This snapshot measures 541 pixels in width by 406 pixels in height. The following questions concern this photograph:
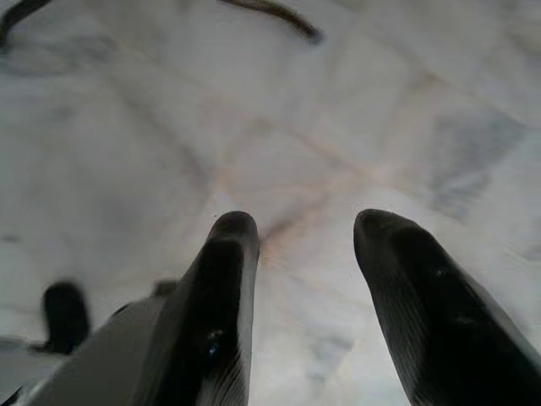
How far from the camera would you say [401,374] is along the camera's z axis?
73mm

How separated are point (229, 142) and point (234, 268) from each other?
607mm

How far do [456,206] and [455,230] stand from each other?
50mm

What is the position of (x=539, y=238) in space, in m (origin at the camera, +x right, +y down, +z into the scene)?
(0.561, 0.082, 0.709)

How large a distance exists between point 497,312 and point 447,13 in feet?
3.111

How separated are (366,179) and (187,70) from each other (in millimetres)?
450

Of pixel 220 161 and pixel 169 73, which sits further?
pixel 169 73

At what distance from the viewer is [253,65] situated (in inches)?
28.69

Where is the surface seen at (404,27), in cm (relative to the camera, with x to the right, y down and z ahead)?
(31.2, -40.2, 79.4)

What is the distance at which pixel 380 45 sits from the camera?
78.3 cm

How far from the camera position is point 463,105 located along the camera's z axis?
2.527 ft

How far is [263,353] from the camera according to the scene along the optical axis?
608 mm

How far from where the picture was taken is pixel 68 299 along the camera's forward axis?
59.9cm

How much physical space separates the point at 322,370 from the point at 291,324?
0.100 metres

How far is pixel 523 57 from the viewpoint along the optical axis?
0.793 meters

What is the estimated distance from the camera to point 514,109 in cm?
77.6

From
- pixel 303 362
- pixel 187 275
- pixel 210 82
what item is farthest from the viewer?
pixel 210 82

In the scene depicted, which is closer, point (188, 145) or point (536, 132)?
point (188, 145)

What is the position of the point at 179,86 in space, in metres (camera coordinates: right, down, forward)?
(-0.197, -0.241, 0.729)

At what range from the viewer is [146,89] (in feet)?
2.429

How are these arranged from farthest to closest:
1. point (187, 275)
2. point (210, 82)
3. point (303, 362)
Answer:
point (210, 82) > point (303, 362) > point (187, 275)

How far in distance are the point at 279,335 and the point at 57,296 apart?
0.401m
